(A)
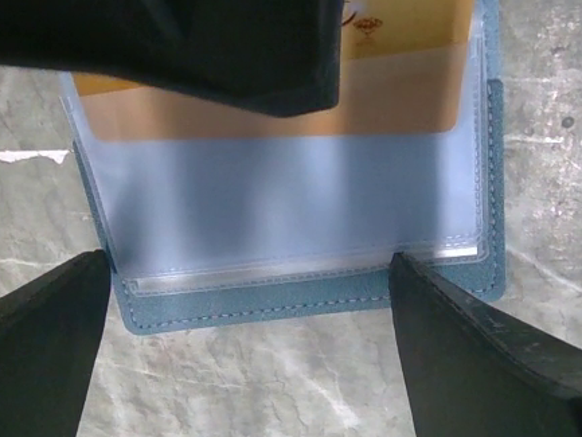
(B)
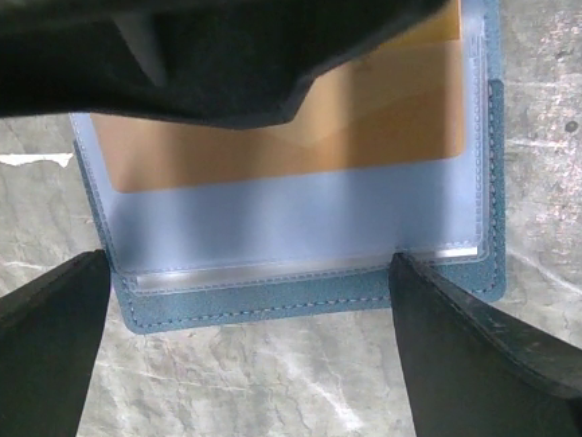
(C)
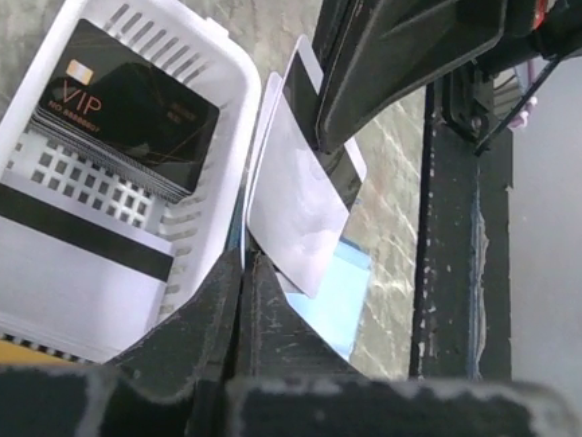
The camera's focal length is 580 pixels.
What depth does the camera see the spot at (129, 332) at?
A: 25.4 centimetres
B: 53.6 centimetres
A
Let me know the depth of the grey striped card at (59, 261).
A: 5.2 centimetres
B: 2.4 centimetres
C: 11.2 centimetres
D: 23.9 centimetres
D
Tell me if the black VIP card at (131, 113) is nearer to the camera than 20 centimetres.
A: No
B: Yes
A
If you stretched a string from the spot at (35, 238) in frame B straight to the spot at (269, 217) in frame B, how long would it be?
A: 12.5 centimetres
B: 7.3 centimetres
B
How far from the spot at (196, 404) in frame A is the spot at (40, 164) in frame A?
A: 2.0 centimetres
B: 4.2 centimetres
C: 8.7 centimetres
C
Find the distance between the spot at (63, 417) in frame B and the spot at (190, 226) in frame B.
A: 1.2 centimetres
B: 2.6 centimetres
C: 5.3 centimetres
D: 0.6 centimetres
C
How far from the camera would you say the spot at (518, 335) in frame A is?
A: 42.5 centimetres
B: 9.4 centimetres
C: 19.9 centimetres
B
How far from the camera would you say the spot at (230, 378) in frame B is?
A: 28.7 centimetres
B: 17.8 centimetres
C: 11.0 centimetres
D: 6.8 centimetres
B
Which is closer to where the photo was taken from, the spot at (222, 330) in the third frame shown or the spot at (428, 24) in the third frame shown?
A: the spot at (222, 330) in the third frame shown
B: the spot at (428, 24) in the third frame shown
A
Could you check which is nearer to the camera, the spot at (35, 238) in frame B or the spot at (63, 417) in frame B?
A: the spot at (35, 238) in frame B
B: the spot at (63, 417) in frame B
B
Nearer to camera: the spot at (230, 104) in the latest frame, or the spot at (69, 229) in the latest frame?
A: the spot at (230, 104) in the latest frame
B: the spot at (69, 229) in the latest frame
B
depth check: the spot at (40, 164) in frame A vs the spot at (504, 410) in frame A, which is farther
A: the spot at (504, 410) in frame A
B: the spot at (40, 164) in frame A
B
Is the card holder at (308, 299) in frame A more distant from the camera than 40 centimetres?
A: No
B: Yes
A
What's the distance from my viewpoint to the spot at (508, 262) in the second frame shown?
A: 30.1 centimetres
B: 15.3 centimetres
B
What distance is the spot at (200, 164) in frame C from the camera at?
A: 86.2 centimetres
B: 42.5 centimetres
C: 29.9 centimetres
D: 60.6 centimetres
C
